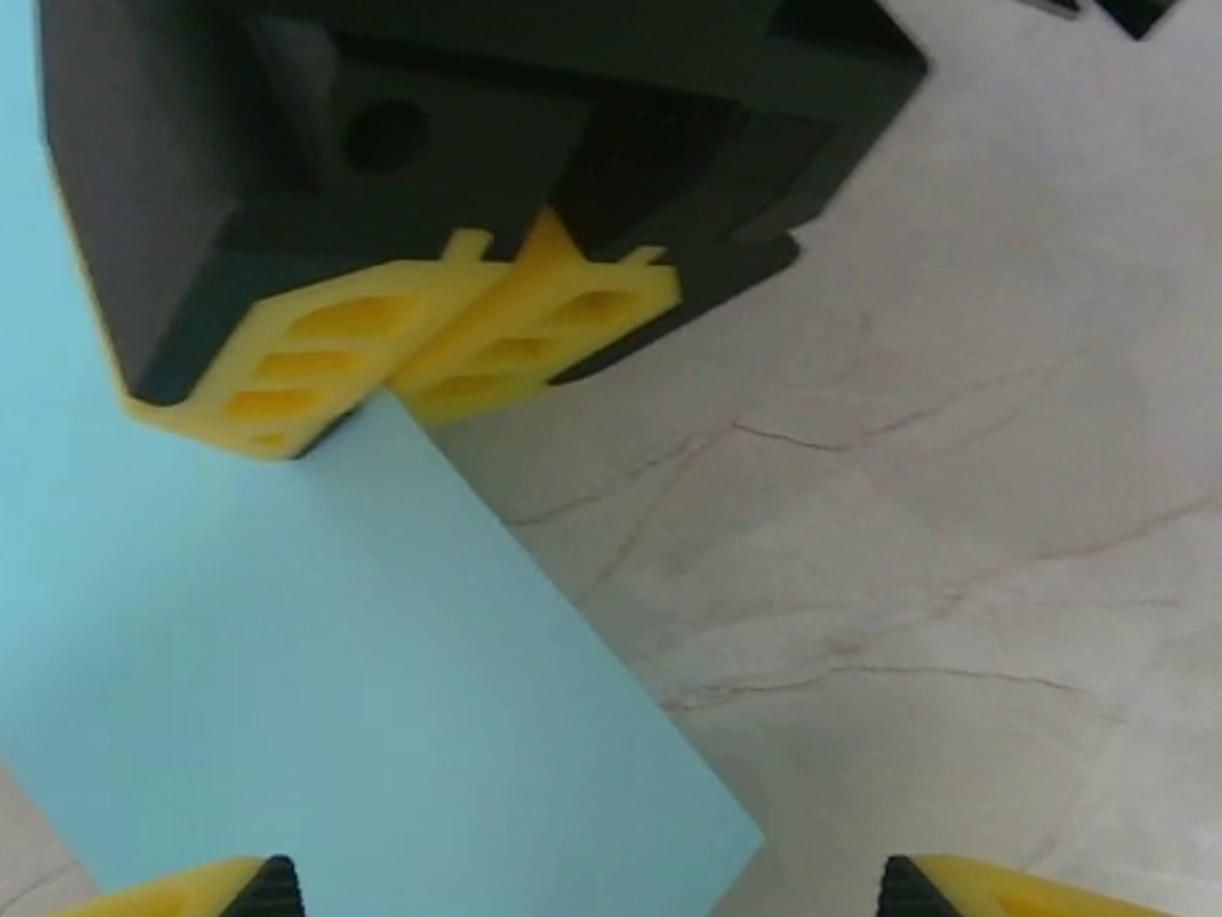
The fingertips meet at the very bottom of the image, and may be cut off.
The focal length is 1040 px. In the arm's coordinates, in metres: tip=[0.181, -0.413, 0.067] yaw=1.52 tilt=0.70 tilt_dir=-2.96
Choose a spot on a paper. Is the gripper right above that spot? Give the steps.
Paper: pixel (216, 655)
Going straight down, the gripper lands at: (649, 862)
Offset right in the picture ≈ -0.061 m
Offset up in the picture ≈ 0.028 m
Picture right, in the arm's axes = (cos(yaw), sin(yaw)) = (cos(1.52), sin(1.52)) = (0.051, 0.999)
Picture up, in the arm's axes = (-sin(yaw), cos(yaw)) = (-0.999, 0.051)
Move = offset right × picture right + offset up × picture up = -0.061 × (0.051, 0.999) + 0.028 × (-0.999, 0.051) = (-0.031, -0.060) m
Target = tip + move = (0.181, -0.413) + (-0.031, -0.060) = (0.150, -0.473) m
Distance to move = √((-0.031)² + (-0.060)²) = 0.068 m
Lined up (within 0.02 m)? 0.068 ≥ 0.02, so no
